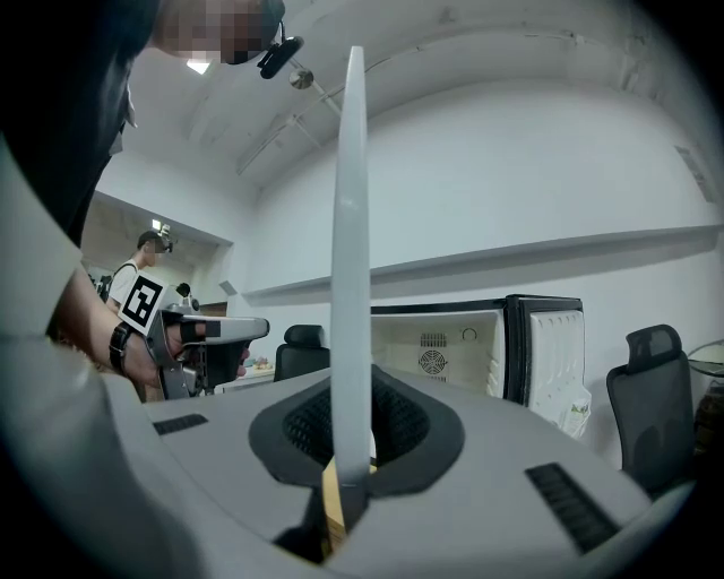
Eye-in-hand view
What's the camera depth reading for point (282, 337)? Give it in metres.
around 1.50 metres
How far apart are point (300, 269) and point (380, 287) in real space, point to point? Give it in metres.
around 0.69 metres
Please tell me the depth of point (294, 226) as seen from the camera. Give it in metres.
around 1.54 metres
